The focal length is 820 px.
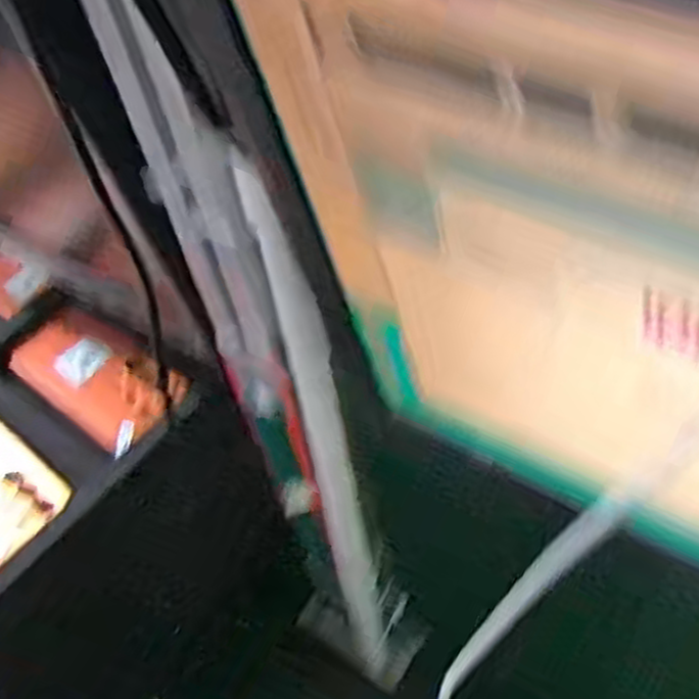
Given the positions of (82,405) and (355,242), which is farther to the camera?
(82,405)

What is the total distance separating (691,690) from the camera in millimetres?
511

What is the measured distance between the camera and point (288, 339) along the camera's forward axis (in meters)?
0.444

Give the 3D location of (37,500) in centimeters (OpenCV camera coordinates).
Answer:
(-24.7, 12.1, 66.7)

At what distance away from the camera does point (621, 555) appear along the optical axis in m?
0.530

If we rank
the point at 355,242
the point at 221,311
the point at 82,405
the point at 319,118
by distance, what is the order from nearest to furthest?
the point at 319,118 < the point at 355,242 < the point at 221,311 < the point at 82,405

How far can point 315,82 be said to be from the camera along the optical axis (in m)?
0.244

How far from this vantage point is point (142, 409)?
0.717m

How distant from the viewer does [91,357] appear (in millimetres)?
750

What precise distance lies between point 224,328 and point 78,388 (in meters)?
0.325

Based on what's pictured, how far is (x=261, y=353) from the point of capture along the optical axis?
1.541 feet

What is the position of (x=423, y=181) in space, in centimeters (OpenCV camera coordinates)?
(2.4, -5.2, 25.9)

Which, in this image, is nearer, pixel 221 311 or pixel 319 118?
pixel 319 118

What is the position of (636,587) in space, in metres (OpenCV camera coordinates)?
(0.195, 0.161, 0.531)

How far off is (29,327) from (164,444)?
0.683ft

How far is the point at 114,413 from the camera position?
72.1 centimetres

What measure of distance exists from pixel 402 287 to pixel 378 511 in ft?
1.164

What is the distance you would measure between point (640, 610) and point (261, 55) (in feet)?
1.453

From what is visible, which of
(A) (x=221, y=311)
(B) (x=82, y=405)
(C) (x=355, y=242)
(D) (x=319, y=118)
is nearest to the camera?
(D) (x=319, y=118)

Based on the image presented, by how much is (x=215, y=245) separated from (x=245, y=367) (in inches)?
4.15

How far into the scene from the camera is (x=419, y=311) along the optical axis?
0.328 meters

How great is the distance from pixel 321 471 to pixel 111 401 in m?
0.272
